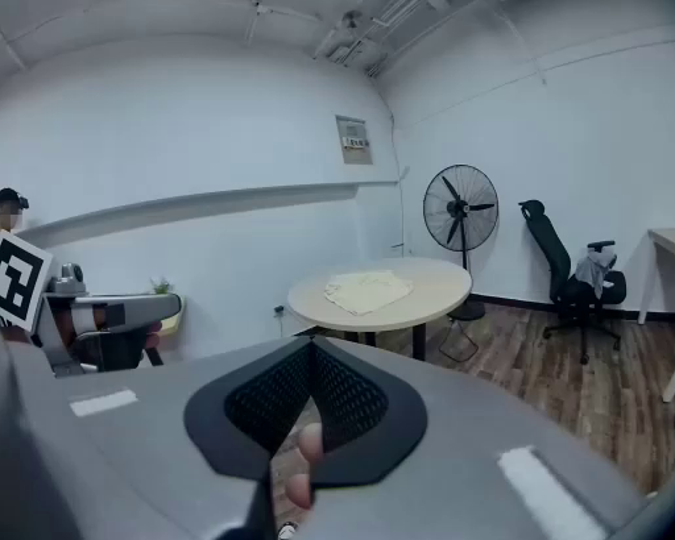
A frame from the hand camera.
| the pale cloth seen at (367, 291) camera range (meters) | 0.96 |
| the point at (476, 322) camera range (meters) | 1.70 |
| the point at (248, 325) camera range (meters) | 1.64 |
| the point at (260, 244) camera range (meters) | 1.61 |
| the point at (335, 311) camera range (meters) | 0.83 |
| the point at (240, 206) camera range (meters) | 1.47 |
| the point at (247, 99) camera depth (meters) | 1.21 |
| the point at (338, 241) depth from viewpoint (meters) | 2.05 |
